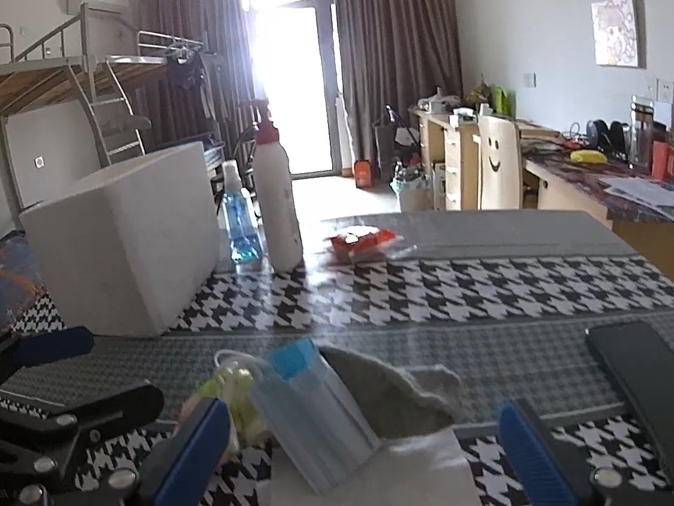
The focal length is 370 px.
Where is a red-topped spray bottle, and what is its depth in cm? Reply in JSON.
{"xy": [271, 161], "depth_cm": 36.0}
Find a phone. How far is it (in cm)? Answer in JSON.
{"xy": [655, 364], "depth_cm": 21.8}
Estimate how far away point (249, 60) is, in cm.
300.7
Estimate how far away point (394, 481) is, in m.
0.189
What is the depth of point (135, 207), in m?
0.278
